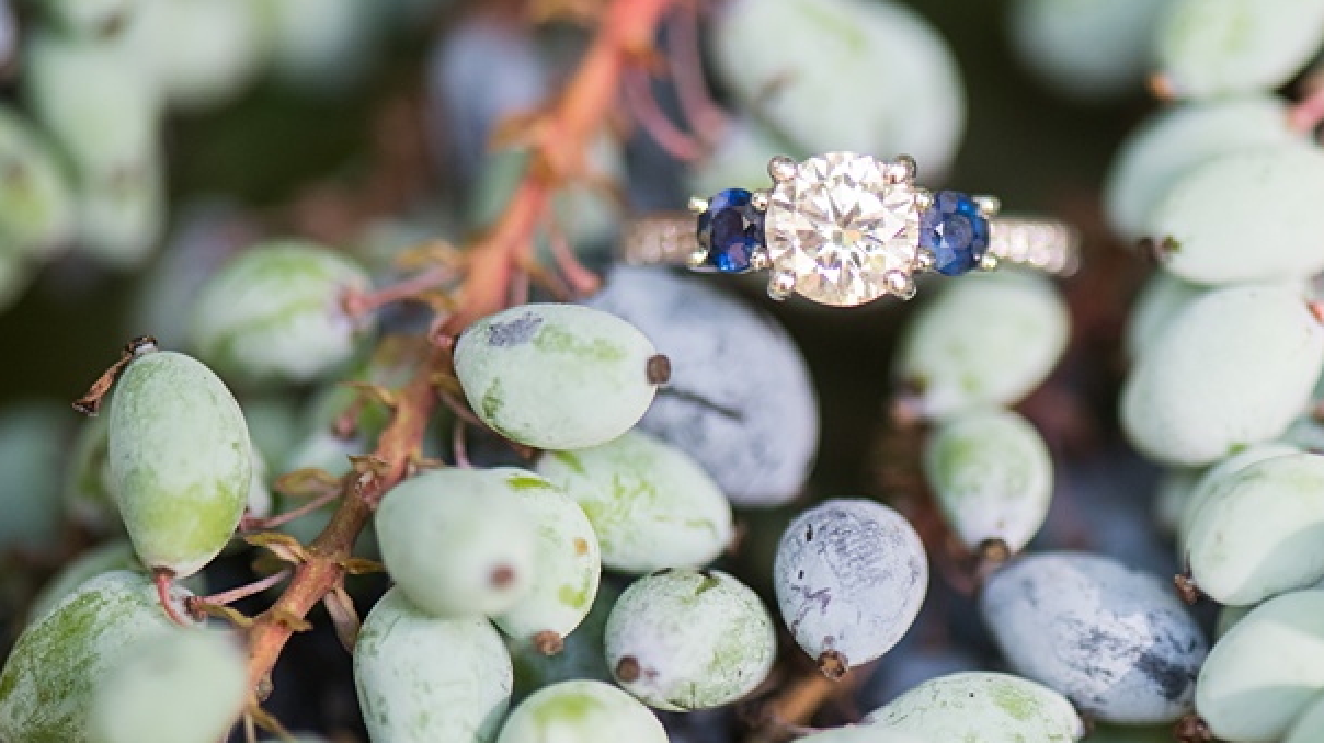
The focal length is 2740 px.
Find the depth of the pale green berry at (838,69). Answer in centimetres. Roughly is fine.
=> It's roughly 13cm from the lens.
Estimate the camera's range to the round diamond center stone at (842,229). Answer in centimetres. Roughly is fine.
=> It's 12cm away.
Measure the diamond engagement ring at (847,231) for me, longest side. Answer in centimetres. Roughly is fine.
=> Probably 2cm.
